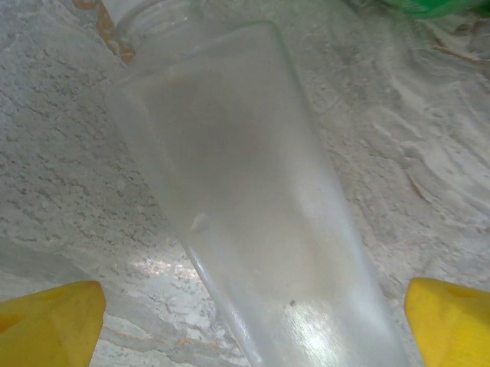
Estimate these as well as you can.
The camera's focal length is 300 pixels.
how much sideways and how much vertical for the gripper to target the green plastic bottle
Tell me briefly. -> The offset is 0.076 metres right and 0.083 metres up.
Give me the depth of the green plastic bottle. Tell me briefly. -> Approximately 0.128 metres.
